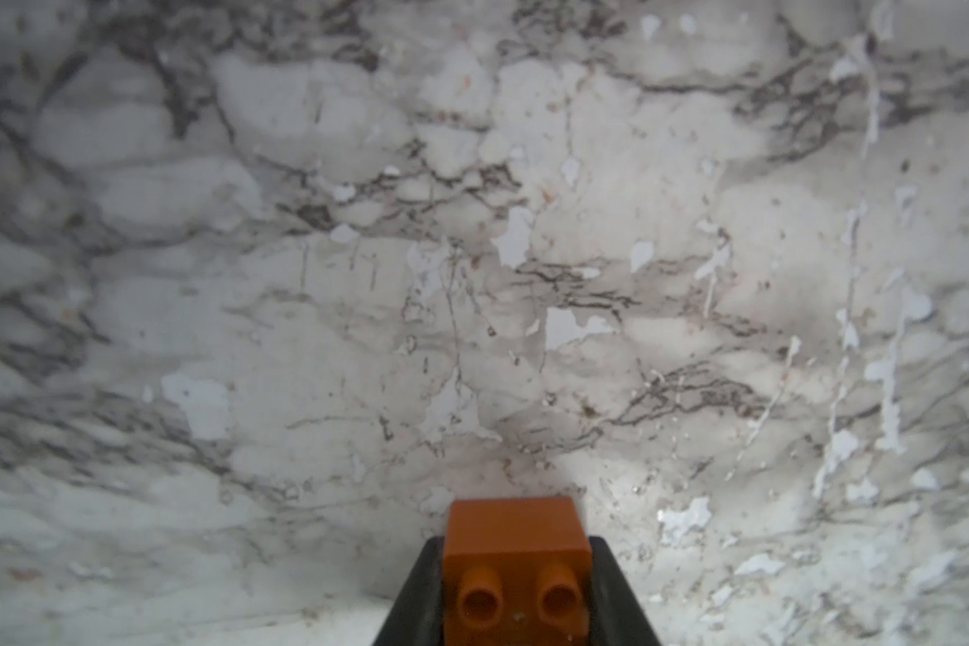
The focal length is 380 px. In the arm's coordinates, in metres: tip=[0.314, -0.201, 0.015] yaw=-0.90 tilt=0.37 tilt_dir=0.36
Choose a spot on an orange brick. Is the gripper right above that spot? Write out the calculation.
Orange brick: at (517, 551)
Where the gripper would land: (506, 553)
Gap right in the image ≈ 0.000 m
Gap up in the image ≈ 0.011 m
Image right, in the arm's axes = (cos(yaw), sin(yaw)) = (cos(-0.90), sin(-0.90)) = (0.622, -0.783)
Image up, in the arm's axes = (-sin(yaw), cos(yaw)) = (0.783, 0.622)
Move = gap right * image right + gap up * image up = 0.000 * (0.622, -0.783) + 0.011 * (0.783, 0.622) = (0.009, 0.007) m
Goal = tip + move = (0.314, -0.201) + (0.009, 0.007) = (0.323, -0.194) m
Distance to move = sqrt(0.009^2 + 0.007^2) = 0.011 m
Lined up (within 0.02 m)? 0.011 < 0.02, so yes
